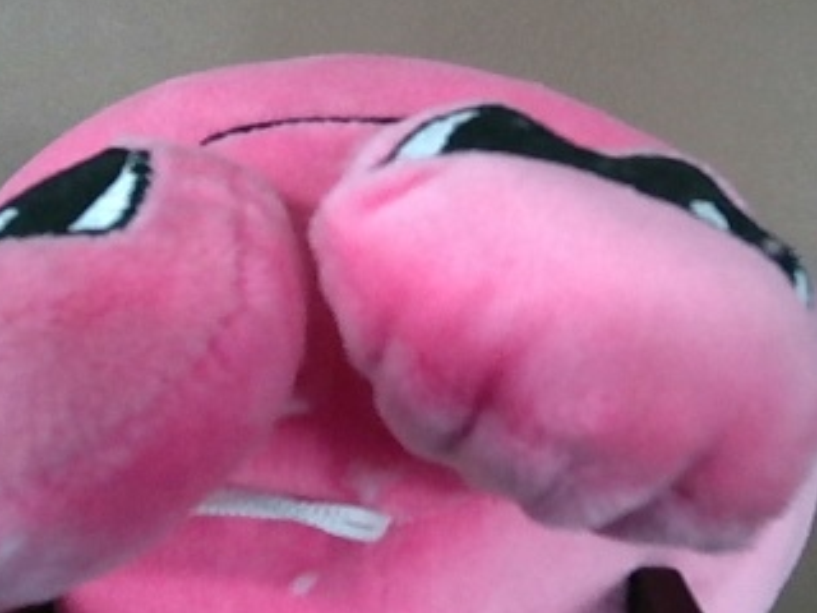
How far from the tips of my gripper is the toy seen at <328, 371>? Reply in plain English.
The Euclidean distance from the gripper fingertips to the toy seen at <328, 371> is 5.6 centimeters.
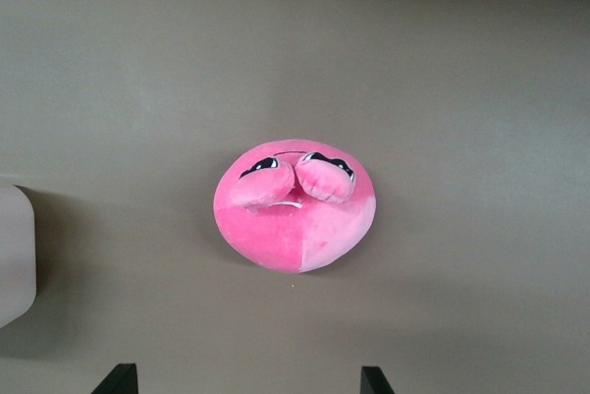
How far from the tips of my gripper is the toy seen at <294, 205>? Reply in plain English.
The Euclidean distance from the gripper fingertips to the toy seen at <294, 205> is 23.1 centimeters.
